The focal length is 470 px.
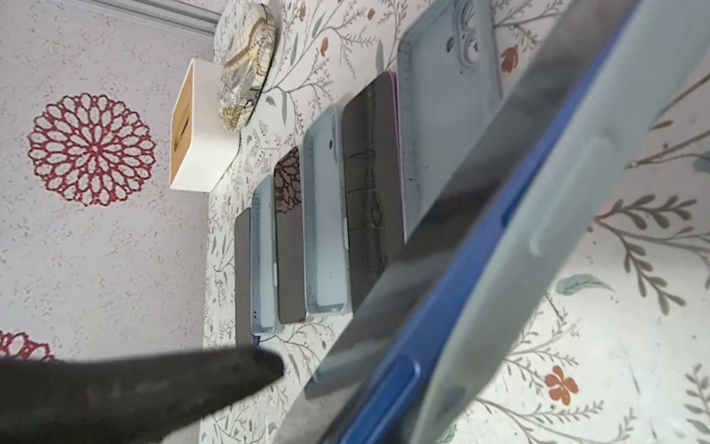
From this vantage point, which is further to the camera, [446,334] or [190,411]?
[190,411]

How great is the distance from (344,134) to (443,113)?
0.332 feet

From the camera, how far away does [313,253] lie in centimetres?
38.9

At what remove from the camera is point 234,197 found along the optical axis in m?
0.64

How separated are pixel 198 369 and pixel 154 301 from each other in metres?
0.76

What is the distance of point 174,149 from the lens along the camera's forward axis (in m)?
0.72

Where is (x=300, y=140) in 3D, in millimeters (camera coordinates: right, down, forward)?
(-49, -72, 441)

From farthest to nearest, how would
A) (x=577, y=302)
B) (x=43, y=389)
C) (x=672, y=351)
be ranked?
1. (x=577, y=302)
2. (x=672, y=351)
3. (x=43, y=389)

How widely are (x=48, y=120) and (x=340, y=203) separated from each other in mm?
619

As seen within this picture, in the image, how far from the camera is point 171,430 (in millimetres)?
117

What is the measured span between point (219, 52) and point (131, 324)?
429 millimetres

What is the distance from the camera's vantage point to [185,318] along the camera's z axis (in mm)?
806

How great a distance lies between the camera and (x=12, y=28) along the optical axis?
0.74 m

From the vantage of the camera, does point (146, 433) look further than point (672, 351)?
No

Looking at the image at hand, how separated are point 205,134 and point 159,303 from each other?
320mm

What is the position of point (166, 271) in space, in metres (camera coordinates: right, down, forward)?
(-0.308, 0.075, 0.803)

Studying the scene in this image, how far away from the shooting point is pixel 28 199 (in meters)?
0.73

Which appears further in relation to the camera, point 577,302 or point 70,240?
point 70,240

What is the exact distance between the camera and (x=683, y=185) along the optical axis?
0.14m

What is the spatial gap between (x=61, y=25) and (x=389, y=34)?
69.2 cm

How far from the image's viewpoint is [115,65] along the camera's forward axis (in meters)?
0.80

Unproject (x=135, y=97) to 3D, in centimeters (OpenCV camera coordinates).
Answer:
(-36.3, -19.7, 81.2)

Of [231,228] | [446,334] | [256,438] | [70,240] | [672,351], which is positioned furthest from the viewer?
[70,240]
